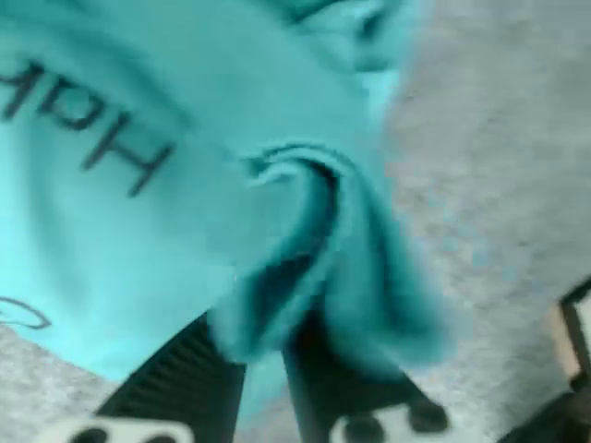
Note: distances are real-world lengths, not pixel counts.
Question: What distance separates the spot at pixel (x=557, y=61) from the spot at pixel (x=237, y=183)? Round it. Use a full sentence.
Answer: In the real scene, the spot at pixel (x=557, y=61) and the spot at pixel (x=237, y=183) are separated by 0.08 m, point to point.

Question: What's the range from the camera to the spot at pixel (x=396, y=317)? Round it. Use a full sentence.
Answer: Seen from the camera, the spot at pixel (x=396, y=317) lies at a depth of 0.12 m.

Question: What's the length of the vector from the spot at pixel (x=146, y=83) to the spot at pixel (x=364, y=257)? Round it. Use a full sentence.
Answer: distance from the spot at pixel (x=146, y=83) to the spot at pixel (x=364, y=257) is roughly 0.07 m

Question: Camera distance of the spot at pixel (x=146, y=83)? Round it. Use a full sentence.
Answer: The image puts the spot at pixel (x=146, y=83) at a depth of 0.10 m.

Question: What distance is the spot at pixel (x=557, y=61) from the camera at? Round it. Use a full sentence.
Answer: As far as I can tell, the spot at pixel (x=557, y=61) is 0.10 m from the camera.

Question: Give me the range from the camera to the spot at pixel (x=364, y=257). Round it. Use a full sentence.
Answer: The spot at pixel (x=364, y=257) is at a depth of 0.12 m.

